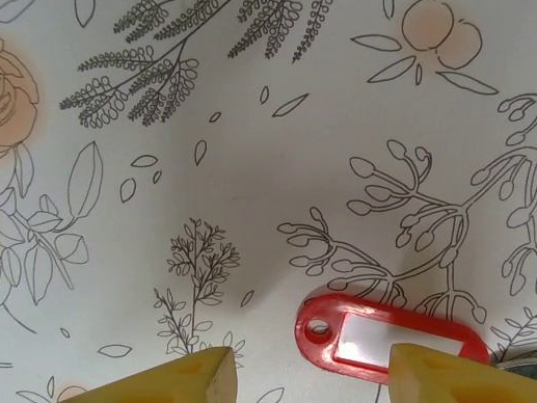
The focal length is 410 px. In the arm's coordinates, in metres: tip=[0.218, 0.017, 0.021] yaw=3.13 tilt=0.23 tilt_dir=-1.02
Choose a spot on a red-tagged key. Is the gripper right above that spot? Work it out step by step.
Red-tagged key: pixel (347, 333)
Spot straight below the gripper: (317, 334)
Offset right in the image ≈ 0.007 m
Offset up in the image ≈ 0.000 m
Image right, in the arm's axes = (cos(yaw), sin(yaw)) = (cos(3.13), sin(3.13)) = (-1.000, 0.012)
Image up, in the arm's axes = (-sin(yaw), cos(yaw)) = (-0.012, -1.000)
Move = offset right · image right + offset up · image up = 0.007 · (-1.000, 0.012) + 0.000 · (-0.012, -1.000) = (-0.007, 0.000) m
New position = tip + move = (0.218, 0.017) + (-0.007, 0.000) = (0.211, 0.017) m
Length of the move = √((-0.007)² + 0.000²) = 0.007 m
Lined up (within 0.02 m)? 0.007 < 0.02, so yes
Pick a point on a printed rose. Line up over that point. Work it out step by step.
Printed rose: pixel (5, 95)
Spot straight below the gripper: (317, 334)
Offset right in the image ≈ -0.075 m
Offset up in the image ≈ 0.061 m
Image right, in the arm's axes = (cos(yaw), sin(yaw)) = (cos(3.13), sin(3.13)) = (-1.000, 0.012)
Image up, in the arm's axes = (-sin(yaw), cos(yaw)) = (-0.012, -1.000)
Move = offset right · image right + offset up · image up = -0.075 · (-1.000, 0.012) + 0.061 · (-0.012, -1.000) = (0.074, -0.062) m
New position = tip + move = (0.218, 0.017) + (0.074, -0.062) = (0.292, -0.045) m
Length of the move = √(0.074² + (-0.062)²) = 0.097 m
Lined up to begin with (within 0.02 m)? 0.097 ≥ 0.02, so no
